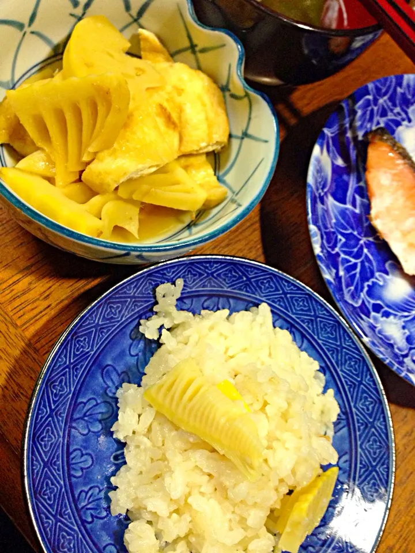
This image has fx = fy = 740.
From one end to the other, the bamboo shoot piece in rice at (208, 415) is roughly 2.0 inches.
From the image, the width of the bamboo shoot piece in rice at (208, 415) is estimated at 0.9 inches.
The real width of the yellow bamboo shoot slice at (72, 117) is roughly 1.6 inches.
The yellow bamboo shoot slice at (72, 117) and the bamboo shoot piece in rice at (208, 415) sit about 5.0 inches from each other.
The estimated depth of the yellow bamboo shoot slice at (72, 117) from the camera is 11.4 inches.
